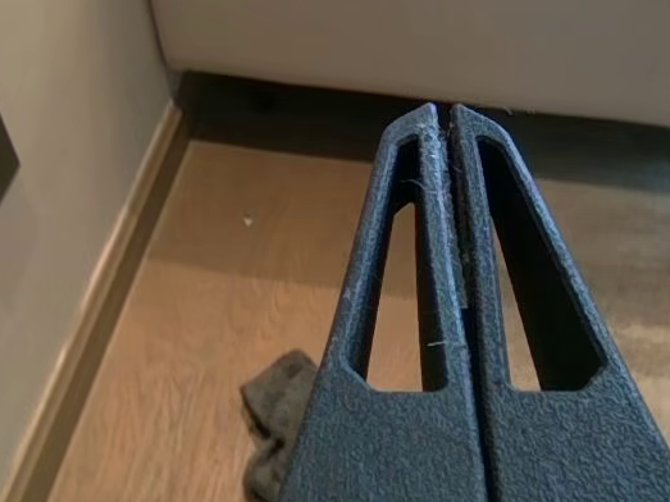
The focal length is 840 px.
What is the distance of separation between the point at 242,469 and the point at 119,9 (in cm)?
50.0

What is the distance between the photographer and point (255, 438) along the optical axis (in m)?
0.909

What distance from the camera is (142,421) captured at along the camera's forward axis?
923 mm

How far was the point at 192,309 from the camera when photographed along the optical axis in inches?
39.61

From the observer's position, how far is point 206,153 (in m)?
1.153

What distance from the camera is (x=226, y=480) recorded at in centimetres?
88.4

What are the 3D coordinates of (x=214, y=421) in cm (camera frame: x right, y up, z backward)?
(-12.8, -18.2, -92.2)

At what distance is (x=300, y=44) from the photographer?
0.975 meters

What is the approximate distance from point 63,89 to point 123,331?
316mm

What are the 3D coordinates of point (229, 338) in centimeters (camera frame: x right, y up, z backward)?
(-12.0, -10.0, -98.2)

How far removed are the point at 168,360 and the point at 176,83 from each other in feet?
1.249

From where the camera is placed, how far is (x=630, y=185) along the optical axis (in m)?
1.106

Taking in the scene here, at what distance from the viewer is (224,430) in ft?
3.006

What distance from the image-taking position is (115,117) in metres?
0.927

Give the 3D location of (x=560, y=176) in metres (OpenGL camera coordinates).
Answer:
(0.303, 0.100, -1.112)
